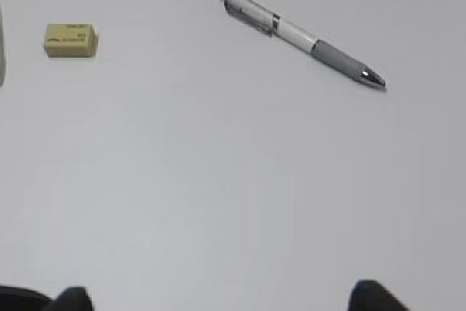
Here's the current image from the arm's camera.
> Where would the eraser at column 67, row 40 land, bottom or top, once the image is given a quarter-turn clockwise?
top
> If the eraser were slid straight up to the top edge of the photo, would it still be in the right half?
no
